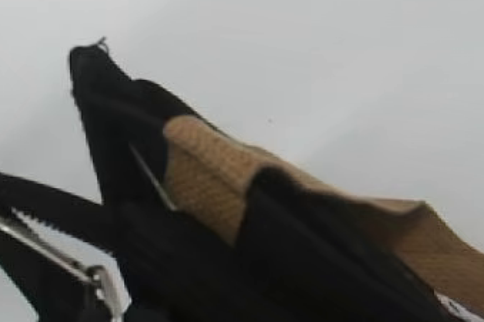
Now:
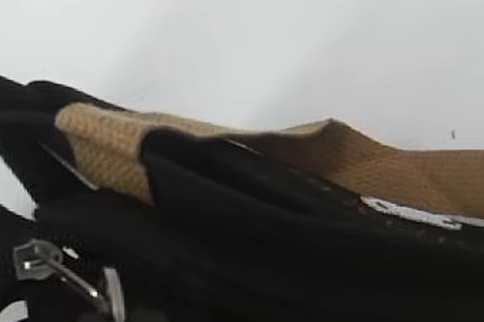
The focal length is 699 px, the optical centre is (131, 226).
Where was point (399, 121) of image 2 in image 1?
[455, 215]
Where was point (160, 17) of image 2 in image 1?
[213, 37]
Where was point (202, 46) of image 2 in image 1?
[253, 79]
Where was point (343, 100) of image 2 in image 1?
[398, 177]
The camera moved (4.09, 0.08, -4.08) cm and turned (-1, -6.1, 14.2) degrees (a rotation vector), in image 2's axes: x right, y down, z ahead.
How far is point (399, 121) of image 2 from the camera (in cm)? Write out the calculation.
Same point in image 1: (455, 215)
Lens distortion: small
With the camera's turn undone = (455, 215) rotated by (1, 6.1, -14.2) degrees = (535, 109)
Disparity in x = 535 - 399 = 136 px
Pixels from centre = 535 - 131 = 404 px
Depth = (focal length * move right - pixels from centre * move ahead) / disparity = (699 * 4.09 - 404 * (-4.08)) / 136 = (2858.91 - (-1648.32)) / 136 = 4507.23 / 136 = 33.1 cm
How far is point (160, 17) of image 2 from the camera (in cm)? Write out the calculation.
Same point in image 1: (213, 37)
Lens distortion: small
With the camera's turn undone = (213, 37) rotated by (1, 6.1, -14.2) degrees = (238, -3)
Disparity in x = 238 - 160 = 78 px
Pixels from centre = 238 - 131 = 107 px
Depth = (focal length * move right - pixels from centre * move ahead) / disparity = (699 * 4.09 - 107 * (-4.08)) / 78 = (2858.91 - (-436.56)) / 78 = 3295.47 / 78 = 42.2 cm
